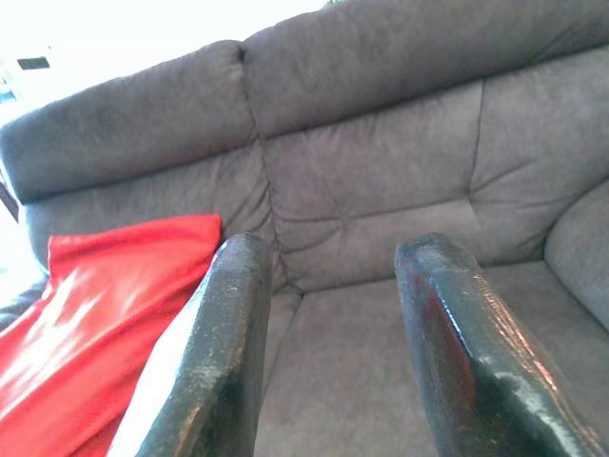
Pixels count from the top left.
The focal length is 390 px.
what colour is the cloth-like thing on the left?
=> It's bright red.
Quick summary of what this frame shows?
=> A padded fabric sofa with a piece of bright fabric lying on its left side, seen between two dark gripper fingers.
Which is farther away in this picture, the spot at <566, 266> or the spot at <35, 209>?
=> The spot at <35, 209>, I'd say.
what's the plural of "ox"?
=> Oxen
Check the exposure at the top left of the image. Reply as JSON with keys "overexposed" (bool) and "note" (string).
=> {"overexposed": true, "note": "background at top left is blown out to near white"}
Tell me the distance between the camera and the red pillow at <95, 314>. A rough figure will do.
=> Roughly 67 cm from the viewpoint.
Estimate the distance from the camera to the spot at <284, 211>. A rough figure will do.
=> 78 cm or so.
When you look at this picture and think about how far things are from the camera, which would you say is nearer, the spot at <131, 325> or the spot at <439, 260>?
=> The spot at <439, 260> is closest.
